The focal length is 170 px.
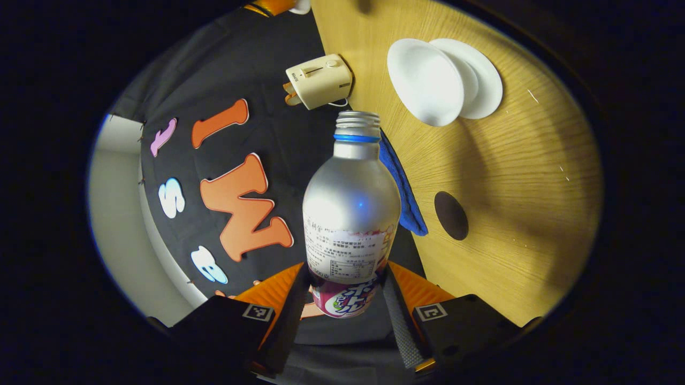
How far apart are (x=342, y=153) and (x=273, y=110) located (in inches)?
23.58

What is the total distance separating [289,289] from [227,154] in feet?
2.032

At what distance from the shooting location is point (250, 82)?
448 millimetres

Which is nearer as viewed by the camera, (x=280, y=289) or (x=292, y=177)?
(x=280, y=289)

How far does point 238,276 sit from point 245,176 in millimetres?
432

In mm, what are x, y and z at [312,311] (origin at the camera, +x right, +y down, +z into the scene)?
(-116, 506, 504)

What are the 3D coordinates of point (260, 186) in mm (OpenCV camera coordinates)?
(-252, -30, 486)

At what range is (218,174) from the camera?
1.662 feet

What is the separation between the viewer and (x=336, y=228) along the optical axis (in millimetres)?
84

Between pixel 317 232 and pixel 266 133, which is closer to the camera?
pixel 317 232

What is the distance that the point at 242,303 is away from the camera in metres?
0.062

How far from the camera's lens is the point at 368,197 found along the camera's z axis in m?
0.083

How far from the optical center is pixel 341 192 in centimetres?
8.3

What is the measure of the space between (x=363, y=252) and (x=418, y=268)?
51.5 cm

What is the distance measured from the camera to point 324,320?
1.665 ft

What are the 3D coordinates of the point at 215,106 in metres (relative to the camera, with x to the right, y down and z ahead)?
(-0.521, -0.414, 0.460)

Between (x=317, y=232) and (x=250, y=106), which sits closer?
(x=317, y=232)

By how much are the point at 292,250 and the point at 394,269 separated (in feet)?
1.404

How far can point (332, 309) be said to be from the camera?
0.114 m

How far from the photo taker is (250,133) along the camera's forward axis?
0.515m

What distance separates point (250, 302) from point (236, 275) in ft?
2.063
